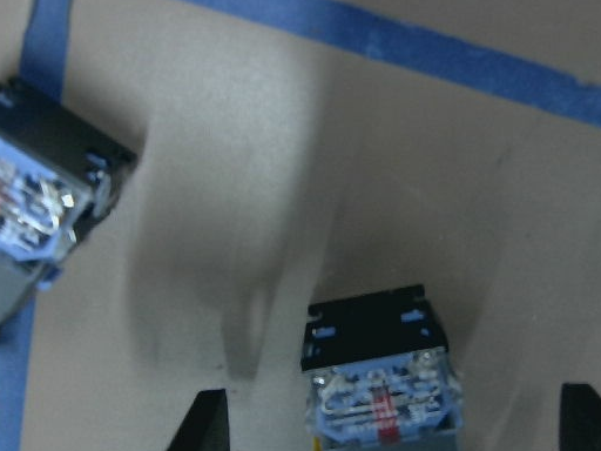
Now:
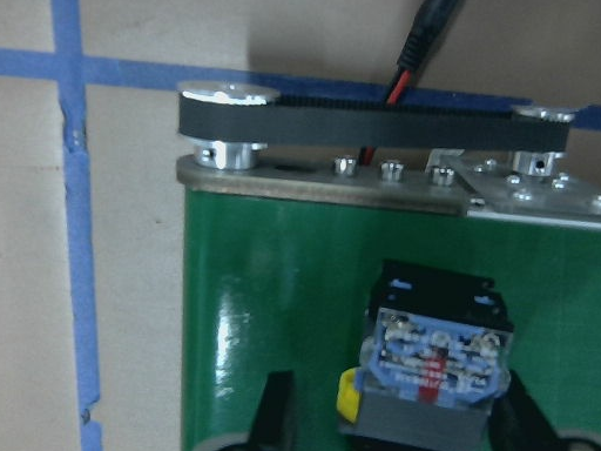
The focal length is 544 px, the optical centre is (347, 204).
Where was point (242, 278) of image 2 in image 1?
out of view
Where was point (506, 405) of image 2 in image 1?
on the gripper
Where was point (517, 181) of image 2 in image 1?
out of view
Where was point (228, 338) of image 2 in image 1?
out of view
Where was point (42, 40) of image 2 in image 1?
out of view
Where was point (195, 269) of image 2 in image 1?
out of view
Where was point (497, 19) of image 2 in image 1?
out of view
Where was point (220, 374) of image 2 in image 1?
out of view
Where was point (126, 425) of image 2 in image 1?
out of view
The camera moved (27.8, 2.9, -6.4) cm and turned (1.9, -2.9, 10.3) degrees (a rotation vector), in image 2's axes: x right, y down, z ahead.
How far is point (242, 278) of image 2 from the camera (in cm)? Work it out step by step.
Same point in image 1: out of view, so can't triangulate
Estimated depth ≈ 15.7 cm
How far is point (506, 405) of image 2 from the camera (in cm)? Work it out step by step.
Same point in image 1: it moves with the camera, so can't triangulate
Estimated depth ≈ 13.5 cm
